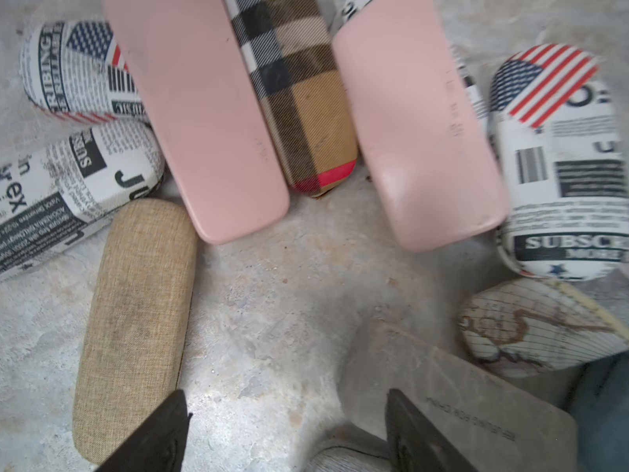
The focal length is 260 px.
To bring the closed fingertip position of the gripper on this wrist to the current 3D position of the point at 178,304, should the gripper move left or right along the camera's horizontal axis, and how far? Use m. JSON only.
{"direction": "left", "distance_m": 0.079}

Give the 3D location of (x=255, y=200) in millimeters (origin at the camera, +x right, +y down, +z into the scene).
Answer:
(-41, -22, 179)

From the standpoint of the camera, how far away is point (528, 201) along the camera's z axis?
190mm

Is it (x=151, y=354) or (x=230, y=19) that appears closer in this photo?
(x=151, y=354)

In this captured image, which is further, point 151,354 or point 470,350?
point 470,350

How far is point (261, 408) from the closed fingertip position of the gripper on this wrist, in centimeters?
11.9

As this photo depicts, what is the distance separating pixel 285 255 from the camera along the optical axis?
212 mm

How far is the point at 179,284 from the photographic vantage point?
6.49 inches

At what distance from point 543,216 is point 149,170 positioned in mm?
256

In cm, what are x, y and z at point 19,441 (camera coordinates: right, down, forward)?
(-20.6, 13.3, 15.4)

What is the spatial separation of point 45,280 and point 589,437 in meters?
0.404

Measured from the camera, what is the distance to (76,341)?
173 mm

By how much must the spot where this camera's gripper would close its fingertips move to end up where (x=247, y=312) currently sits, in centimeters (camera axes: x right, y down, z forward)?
(-4.2, 0.1, 10.7)

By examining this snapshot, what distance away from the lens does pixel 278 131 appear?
7.37 inches

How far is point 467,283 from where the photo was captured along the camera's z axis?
9.24 inches

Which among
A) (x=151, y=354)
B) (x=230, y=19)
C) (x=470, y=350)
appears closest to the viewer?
(x=151, y=354)

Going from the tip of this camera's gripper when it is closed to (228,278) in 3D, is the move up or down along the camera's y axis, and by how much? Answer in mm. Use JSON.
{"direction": "up", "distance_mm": 24}

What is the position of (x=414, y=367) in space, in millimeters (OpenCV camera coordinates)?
(64, 81, 178)

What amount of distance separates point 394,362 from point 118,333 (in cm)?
17.8

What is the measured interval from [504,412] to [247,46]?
0.284 m

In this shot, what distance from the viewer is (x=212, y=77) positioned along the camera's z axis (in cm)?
16.9

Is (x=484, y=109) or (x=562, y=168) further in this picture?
(x=484, y=109)

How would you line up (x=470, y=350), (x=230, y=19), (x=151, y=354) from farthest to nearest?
1. (x=470, y=350)
2. (x=230, y=19)
3. (x=151, y=354)

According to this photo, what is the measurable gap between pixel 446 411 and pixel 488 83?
0.270 meters

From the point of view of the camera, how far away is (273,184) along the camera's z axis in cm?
18.1

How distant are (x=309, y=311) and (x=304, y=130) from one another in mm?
126

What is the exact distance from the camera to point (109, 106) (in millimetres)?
180
